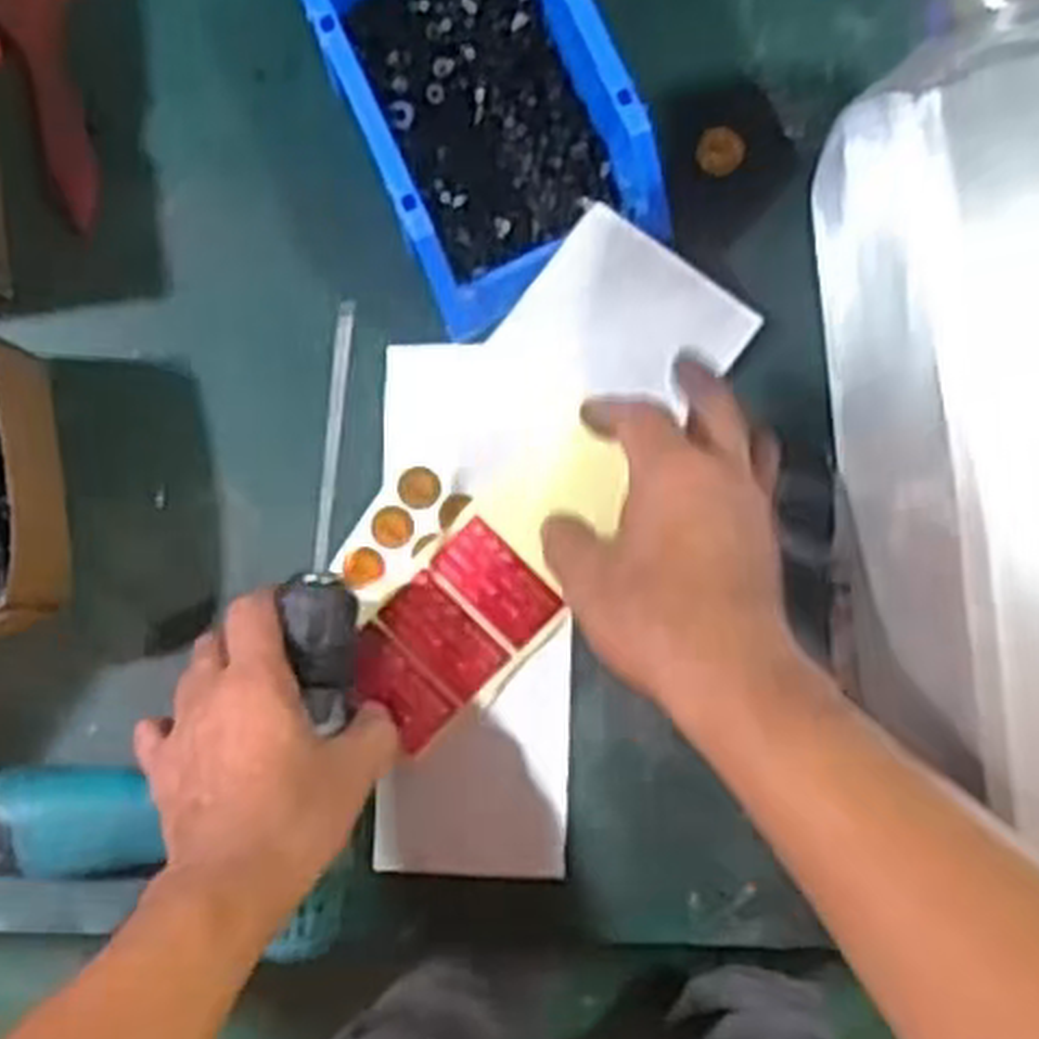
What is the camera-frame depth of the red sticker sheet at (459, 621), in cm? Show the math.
Opposite edges: (363, 703), (518, 553)
Physical size across the view ≈ 10.8 cm
Apparent size = √((518 - 363)² + (703 - 553)²) = 216 px
Focal length ≈ 1300 px
Distance = focal length × physical size / apparent size = 1300 × 10.8 / 216 = 65.0 cm
